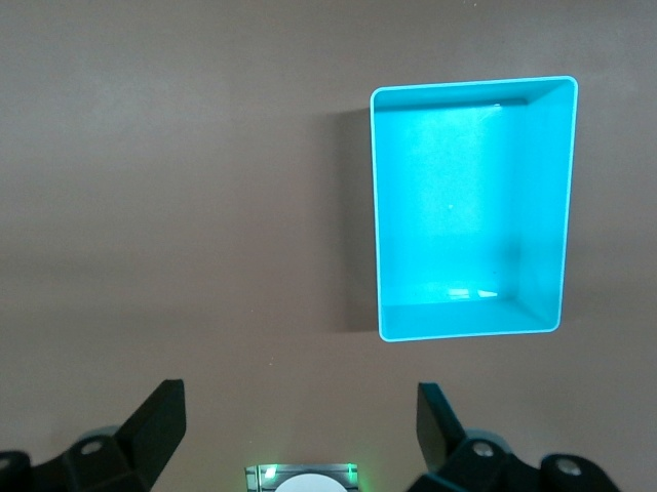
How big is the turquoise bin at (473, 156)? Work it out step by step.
True size: about 32.7 cm
Edges: (473, 82), (483, 334)
Size in pixels = sqrt((483 - 473)^2 + (334 - 82)^2) = 252 px
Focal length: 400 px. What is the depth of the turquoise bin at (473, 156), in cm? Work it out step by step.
Distance from the camera = focal length * true size / size in pixels = 400 * 32.7 / 252 = 51.9 cm
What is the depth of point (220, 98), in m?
0.55
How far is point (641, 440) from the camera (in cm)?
68.2
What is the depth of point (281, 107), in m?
0.56
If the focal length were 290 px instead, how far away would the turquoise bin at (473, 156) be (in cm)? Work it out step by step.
Distance from the camera = focal length * true size / size in pixels = 290 * 32.7 / 252 = 37.6 cm
